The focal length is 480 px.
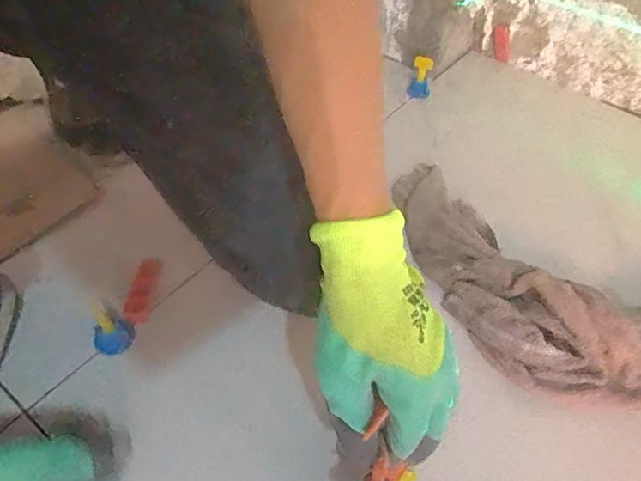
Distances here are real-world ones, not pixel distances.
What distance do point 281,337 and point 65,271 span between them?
0.747 feet

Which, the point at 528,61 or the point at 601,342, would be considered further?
the point at 528,61

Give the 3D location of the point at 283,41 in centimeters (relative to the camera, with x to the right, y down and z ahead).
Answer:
(-2.1, -11.4, 28.0)

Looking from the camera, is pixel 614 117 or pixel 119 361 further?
pixel 614 117

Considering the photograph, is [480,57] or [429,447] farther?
[480,57]

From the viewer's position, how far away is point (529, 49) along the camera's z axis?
733 mm

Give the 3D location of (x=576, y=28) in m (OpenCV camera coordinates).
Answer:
(0.370, -0.306, 0.675)

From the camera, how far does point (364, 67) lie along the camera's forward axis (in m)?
0.285

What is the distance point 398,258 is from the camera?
29.9 centimetres

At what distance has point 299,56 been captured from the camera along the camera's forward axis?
0.276 metres

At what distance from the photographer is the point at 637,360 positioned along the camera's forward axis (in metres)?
0.408

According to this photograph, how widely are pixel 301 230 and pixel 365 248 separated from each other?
155 mm

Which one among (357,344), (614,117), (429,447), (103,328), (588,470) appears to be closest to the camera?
(357,344)

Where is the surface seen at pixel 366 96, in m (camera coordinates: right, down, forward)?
(0.028, -0.085, 0.285)

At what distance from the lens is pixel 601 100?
0.701 metres

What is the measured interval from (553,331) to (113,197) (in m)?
0.460

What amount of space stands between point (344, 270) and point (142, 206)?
330 millimetres

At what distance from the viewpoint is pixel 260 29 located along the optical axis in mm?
288

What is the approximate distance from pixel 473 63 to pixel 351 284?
63.8cm

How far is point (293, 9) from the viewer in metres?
0.269

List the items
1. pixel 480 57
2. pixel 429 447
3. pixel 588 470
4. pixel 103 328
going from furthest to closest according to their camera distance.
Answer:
pixel 480 57 > pixel 103 328 > pixel 588 470 > pixel 429 447

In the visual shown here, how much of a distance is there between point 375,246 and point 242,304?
218 mm

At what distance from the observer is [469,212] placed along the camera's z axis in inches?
21.20
